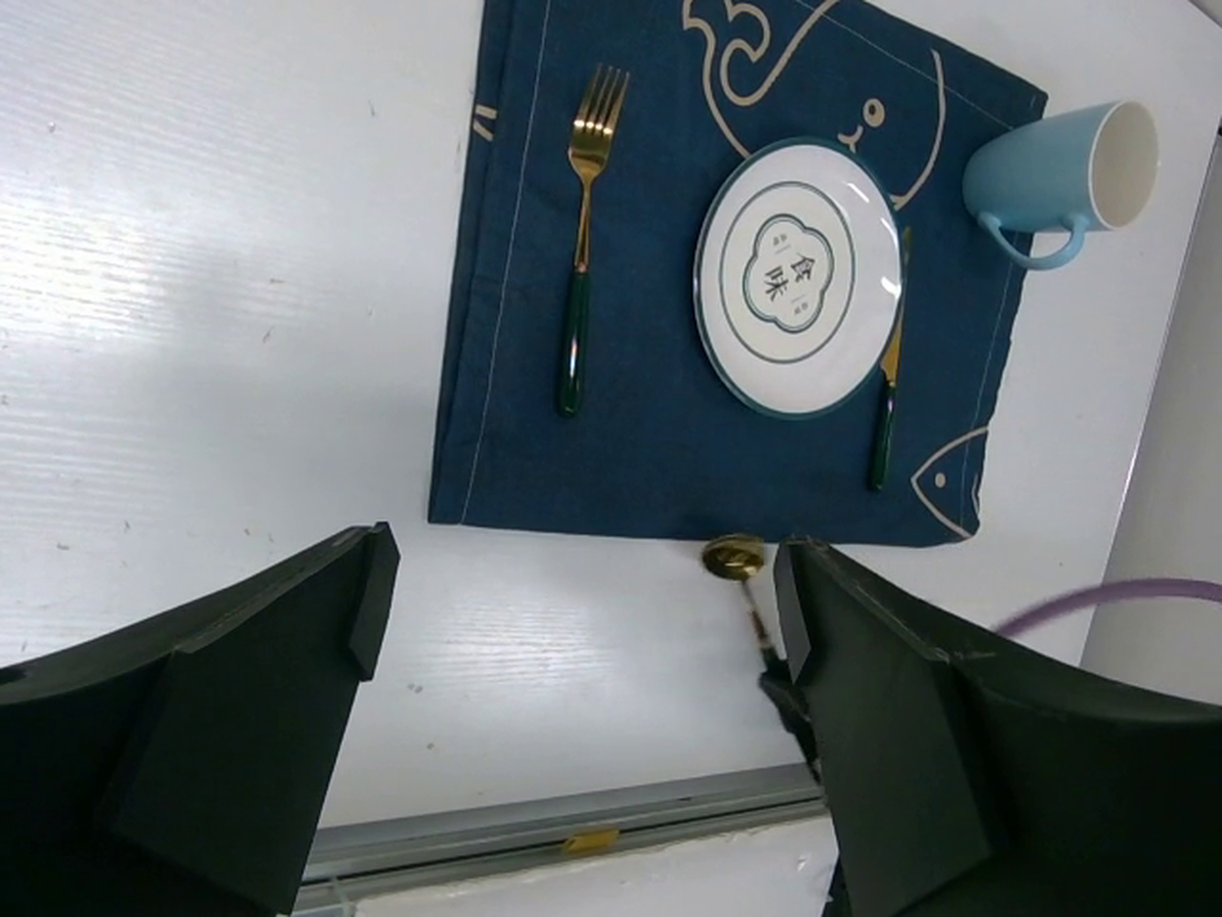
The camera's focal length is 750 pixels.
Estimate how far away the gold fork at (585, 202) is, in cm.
41.5
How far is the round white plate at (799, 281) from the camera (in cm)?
48.5
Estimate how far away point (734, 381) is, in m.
0.49
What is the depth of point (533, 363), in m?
0.43
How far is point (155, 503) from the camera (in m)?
0.35
